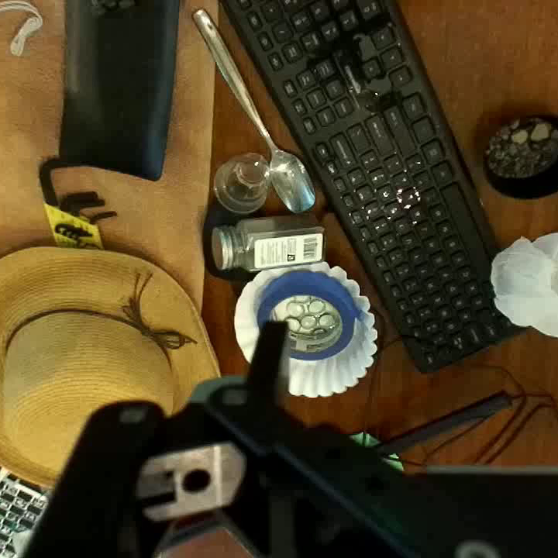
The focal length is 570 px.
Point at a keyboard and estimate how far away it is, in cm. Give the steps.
Position in the image: (332, 53)
Endpoints: (324, 190), (447, 124)
Span in pixels = sqrt((447 - 324)^2 + (190 - 124)^2) = 140 px
Actual span: about 13.5 cm
Distance from the camera = focal length * actual span / span in pixels = 570 * 13.5 / 140 = 55.0 cm
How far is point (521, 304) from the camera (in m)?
0.580
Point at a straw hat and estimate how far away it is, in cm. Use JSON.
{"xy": [74, 334], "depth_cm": 58.4}
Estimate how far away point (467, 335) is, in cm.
63.5
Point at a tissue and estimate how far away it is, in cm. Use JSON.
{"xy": [553, 299], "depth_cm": 59.0}
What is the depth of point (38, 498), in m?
0.757
